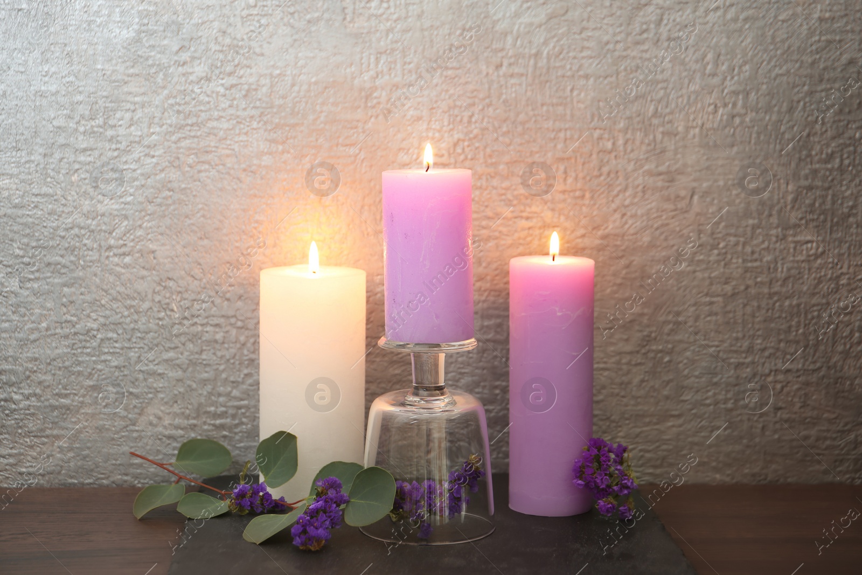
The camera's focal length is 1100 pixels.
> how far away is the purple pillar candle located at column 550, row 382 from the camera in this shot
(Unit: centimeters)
The depth is 85.6 cm.
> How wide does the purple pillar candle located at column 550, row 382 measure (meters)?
Something like 0.065 m.
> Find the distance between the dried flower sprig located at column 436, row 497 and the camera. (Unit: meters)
That's 0.822 m.
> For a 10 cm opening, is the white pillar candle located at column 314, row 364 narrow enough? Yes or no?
yes
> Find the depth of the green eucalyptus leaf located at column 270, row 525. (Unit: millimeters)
It's roughly 802 mm from the lens.
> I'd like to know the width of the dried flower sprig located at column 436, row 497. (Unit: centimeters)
My estimate is 3.3 cm.
